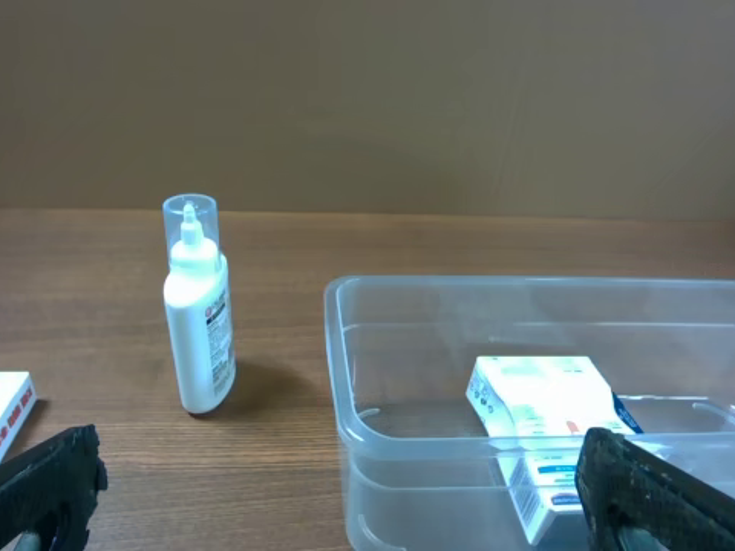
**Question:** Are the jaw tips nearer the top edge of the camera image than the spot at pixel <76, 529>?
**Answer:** Yes.

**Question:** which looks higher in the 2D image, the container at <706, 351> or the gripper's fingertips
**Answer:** The container at <706, 351> is higher in the 2D image.

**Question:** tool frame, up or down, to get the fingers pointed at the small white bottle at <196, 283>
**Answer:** It's down in the gripper's frame.

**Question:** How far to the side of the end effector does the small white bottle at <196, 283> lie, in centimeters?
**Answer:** About 8.4 centimetres left.

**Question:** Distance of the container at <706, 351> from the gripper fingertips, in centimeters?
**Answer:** Approximately 35.4 centimetres.

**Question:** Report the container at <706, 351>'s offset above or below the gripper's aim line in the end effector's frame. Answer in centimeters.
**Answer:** Move 12.5 centimetres down.

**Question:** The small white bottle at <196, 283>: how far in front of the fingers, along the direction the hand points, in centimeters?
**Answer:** About 18.4 centimetres along the axis.

